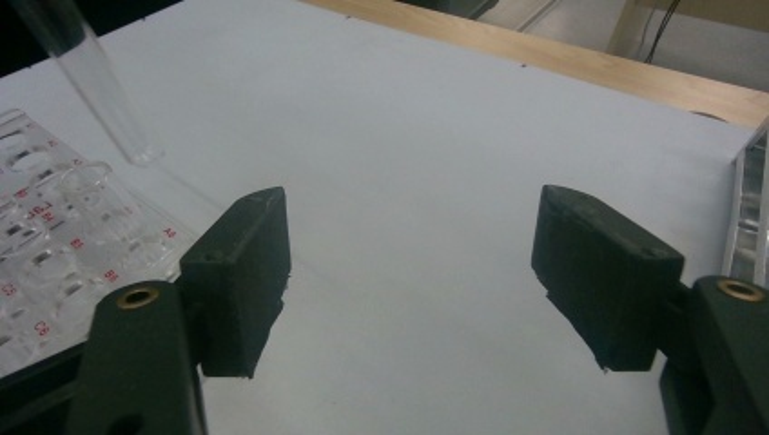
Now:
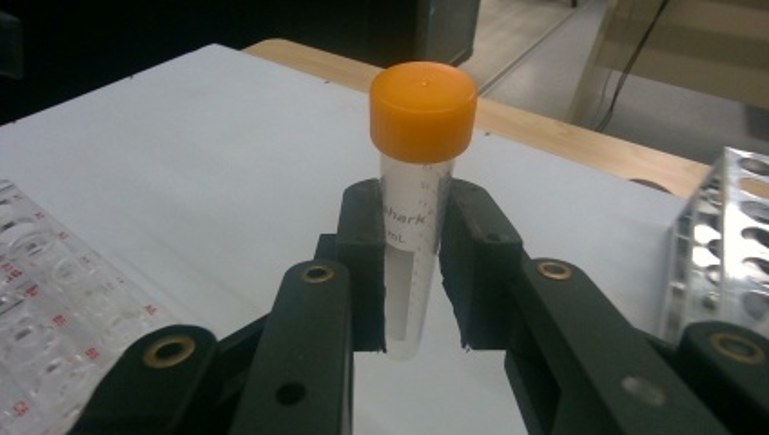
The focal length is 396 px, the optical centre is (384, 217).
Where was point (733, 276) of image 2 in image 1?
out of view
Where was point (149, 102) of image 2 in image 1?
[163, 43]
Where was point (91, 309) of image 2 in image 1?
[108, 233]
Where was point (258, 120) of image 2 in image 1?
[276, 58]
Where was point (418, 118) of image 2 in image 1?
moved
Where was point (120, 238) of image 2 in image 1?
[140, 177]
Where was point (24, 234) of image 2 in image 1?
[38, 162]
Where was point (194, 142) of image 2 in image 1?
[211, 81]
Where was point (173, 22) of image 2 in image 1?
out of view
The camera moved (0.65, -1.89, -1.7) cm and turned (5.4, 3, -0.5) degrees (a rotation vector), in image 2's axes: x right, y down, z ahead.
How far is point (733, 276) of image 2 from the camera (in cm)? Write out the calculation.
In image 1: out of view, so can't triangulate
Depth ≈ 17.8 cm
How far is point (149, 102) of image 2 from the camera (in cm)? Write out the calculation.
In image 1: (163, 43)
Lens distortion: small
With the camera's turn undone = (163, 43) rotated by (-5.4, -3, 0.5) degrees = (145, 79)
Disparity in y = 79 - 102 = -23 px
Pixels from centre = 79 - 217 = -138 px
Depth = (focal length × move down - pixels from centre × move ahead) / disparity = (396 × (-1.89) - (-138) × (-1.7)) / (-23) = (-748.44 - 234.6) / (-23) = -983.04 / (-23) = 42.7 cm
